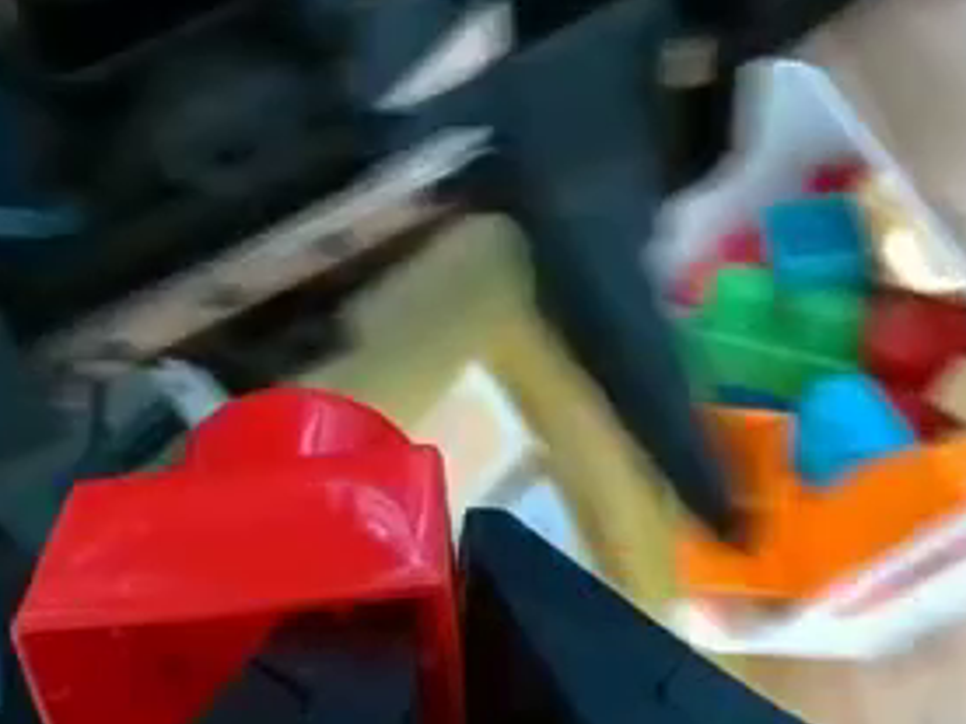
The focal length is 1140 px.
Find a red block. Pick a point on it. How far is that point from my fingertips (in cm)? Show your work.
Where the fingertips would meet: pixel (459, 574), depth ≈ 10.9 cm
Red block: pixel (925, 334), depth ≈ 38.2 cm
Ahead = object depth - fingertip depth = 38.2 - 10.9 = 27.3 cm
Right of the fingertips ≈ 18.4 cm
Down from the fingertips ≈ -3.4 cm
Distance = √(ahead² + right² + down²) = √(27.3² + 18.4² + (-3.4)²) = 33.1 cm
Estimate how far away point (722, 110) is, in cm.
20.6
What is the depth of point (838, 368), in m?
0.399
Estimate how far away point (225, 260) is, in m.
0.186
